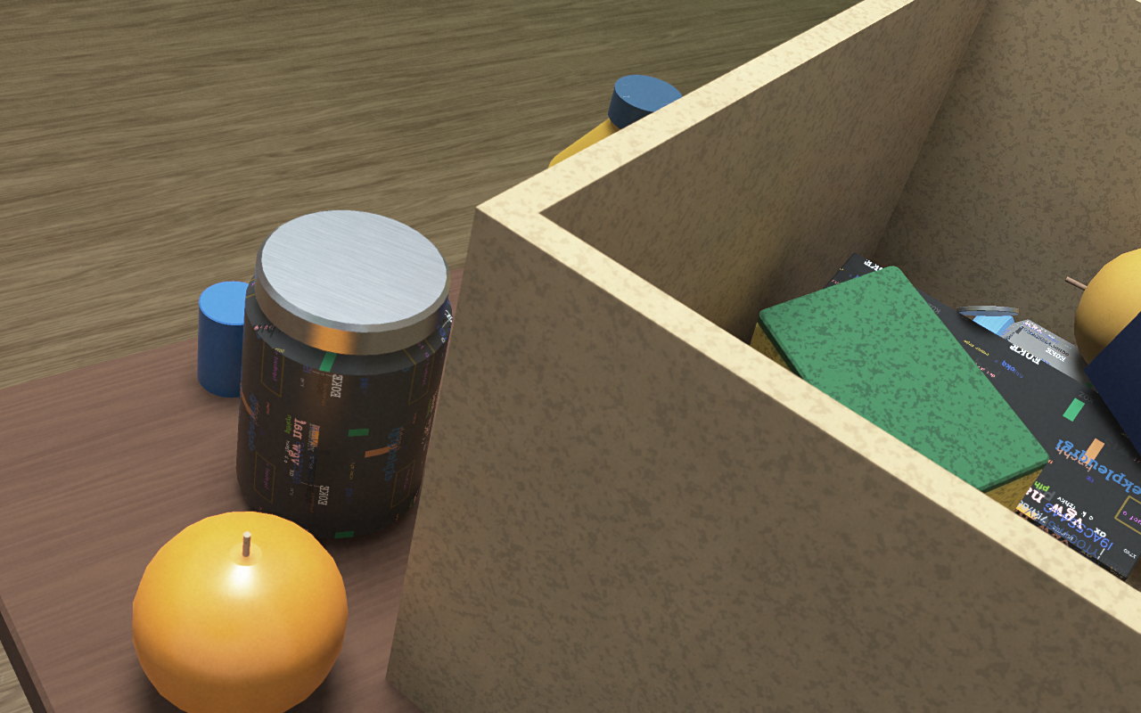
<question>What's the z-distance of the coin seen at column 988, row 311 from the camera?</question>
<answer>53.1 cm</answer>
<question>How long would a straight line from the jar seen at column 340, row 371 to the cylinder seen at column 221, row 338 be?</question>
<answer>11.5 cm</answer>
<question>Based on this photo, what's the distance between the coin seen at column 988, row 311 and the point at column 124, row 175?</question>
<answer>164.6 cm</answer>
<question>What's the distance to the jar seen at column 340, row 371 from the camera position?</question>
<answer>46.5 cm</answer>
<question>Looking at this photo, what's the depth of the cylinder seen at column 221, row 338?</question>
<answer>55.7 cm</answer>
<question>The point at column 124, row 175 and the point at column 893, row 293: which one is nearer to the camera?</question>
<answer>the point at column 893, row 293</answer>
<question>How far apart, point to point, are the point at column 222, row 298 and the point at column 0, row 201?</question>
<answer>142.9 cm</answer>
